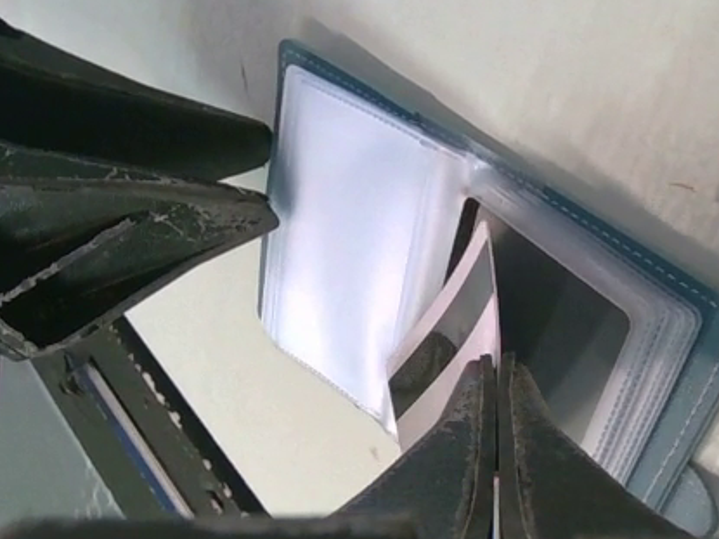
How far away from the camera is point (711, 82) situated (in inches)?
5.32

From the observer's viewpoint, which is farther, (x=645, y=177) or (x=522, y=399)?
(x=645, y=177)

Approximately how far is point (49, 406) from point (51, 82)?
35.8cm

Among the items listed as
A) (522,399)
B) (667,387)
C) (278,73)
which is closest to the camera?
(522,399)

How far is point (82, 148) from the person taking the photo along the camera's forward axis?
0.819 ft

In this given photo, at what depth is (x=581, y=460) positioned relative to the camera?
0.294 ft

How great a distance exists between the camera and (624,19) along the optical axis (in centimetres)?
14.8

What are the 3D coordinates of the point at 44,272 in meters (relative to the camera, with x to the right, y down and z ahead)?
(-0.086, 0.001, 0.228)

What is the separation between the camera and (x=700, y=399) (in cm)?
14.4

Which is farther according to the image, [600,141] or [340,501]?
[340,501]

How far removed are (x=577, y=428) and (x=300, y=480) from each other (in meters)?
0.165

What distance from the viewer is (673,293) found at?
0.142m

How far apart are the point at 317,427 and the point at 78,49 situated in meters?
0.214

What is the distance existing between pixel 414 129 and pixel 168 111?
8.8cm

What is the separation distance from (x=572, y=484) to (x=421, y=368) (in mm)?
112

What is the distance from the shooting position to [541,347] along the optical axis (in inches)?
6.39

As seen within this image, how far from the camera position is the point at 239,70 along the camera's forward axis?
26.8 centimetres

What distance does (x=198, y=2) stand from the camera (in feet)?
0.918

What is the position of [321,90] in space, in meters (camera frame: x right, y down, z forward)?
(-0.009, -0.050, 0.216)

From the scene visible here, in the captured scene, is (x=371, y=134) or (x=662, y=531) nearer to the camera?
(x=662, y=531)

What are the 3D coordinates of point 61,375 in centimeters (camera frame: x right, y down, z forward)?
(-17.6, 6.5, 49.3)

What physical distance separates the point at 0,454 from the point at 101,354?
0.314m

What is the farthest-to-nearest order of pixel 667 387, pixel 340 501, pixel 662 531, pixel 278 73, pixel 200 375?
pixel 200 375
pixel 340 501
pixel 278 73
pixel 667 387
pixel 662 531
